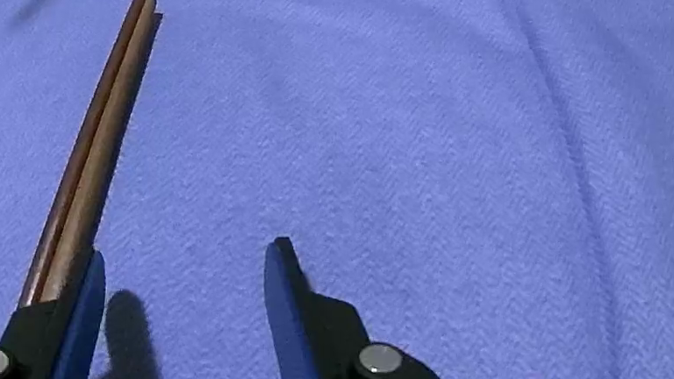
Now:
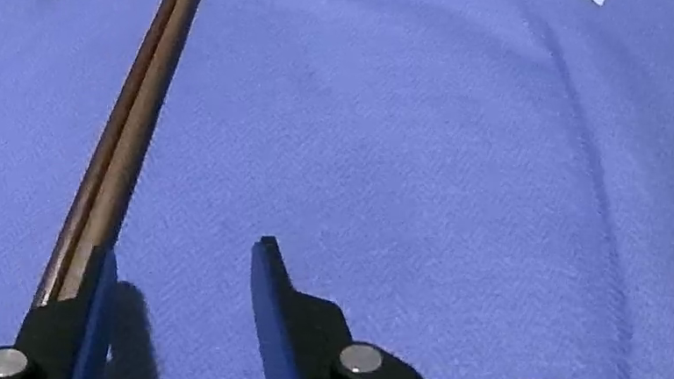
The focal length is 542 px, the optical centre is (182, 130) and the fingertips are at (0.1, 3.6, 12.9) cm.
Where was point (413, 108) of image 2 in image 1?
[385, 112]
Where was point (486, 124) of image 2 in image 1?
[462, 123]
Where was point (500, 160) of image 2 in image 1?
[478, 161]
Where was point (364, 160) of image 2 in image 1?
[335, 170]
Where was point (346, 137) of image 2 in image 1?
[316, 147]
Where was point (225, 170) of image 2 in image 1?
[194, 189]
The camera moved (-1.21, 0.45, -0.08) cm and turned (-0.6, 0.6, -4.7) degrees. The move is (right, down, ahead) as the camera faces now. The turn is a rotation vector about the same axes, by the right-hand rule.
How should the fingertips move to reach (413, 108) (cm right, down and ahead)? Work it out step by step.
Same point in image 1: (385, 112)
Lens distortion: too large to triangulate
Depth: about 15.3 cm
Right of the camera: about 7.0 cm
Down from the camera: about -0.7 cm
Offset = (right, down, depth) - fingertips = (7.0, -0.7, 15.3) - (0.1, 3.6, 12.9) = (6.9, -4.3, 2.4) cm
Between the fingers? no
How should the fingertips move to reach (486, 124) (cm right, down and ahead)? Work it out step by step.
Same point in image 1: (462, 123)
Lens distortion: too large to triangulate
Depth: about 14.4 cm
Right of the camera: about 9.1 cm
Down from the camera: about -0.2 cm
Offset = (right, down, depth) - fingertips = (9.1, -0.2, 14.4) - (0.1, 3.6, 12.9) = (9.0, -3.8, 1.5) cm
Between the fingers? no
